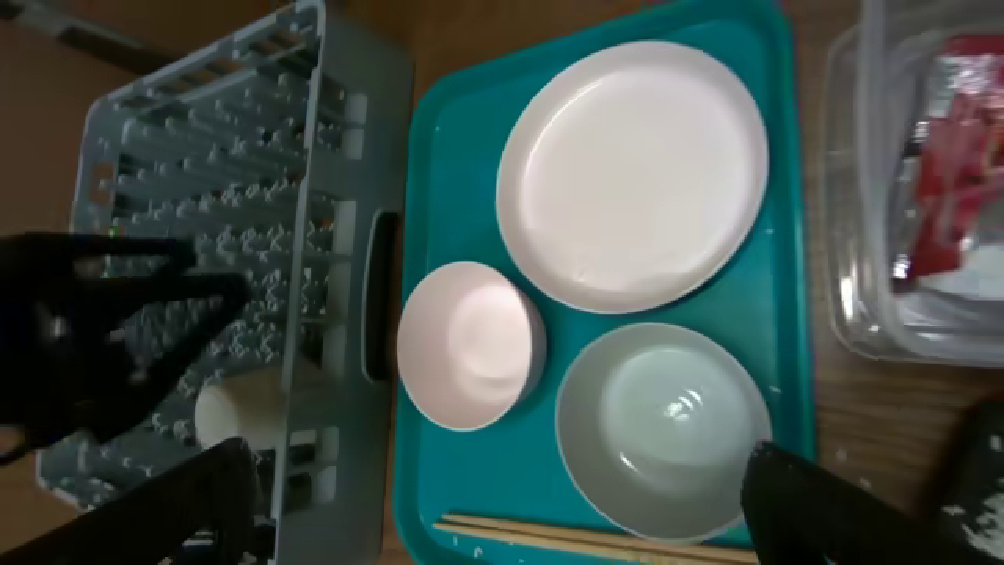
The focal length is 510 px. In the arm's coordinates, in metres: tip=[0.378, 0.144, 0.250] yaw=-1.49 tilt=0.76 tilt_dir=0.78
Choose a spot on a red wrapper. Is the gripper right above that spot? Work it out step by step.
Red wrapper: at (949, 173)
Spot straight below the gripper: (716, 383)
Gap right in the picture ≈ 0.114 m
Gap up in the picture ≈ 0.106 m
Picture right, in the arm's axes = (cos(yaw), sin(yaw)) = (cos(-1.49), sin(-1.49)) = (0.081, -0.997)
Picture up, in the arm's axes = (-sin(yaw), cos(yaw)) = (0.997, 0.081)
Move = gap right × picture right + gap up × picture up = 0.114 × (0.081, -0.997) + 0.106 × (0.997, 0.081) = (0.115, -0.105) m
Target = tip + move = (0.378, 0.144) + (0.115, -0.105) = (0.493, 0.039) m
Distance to move = √(0.115² + (-0.105)²) = 0.156 m
Lined up (within 0.02 m)? 0.156 ≥ 0.02, so no
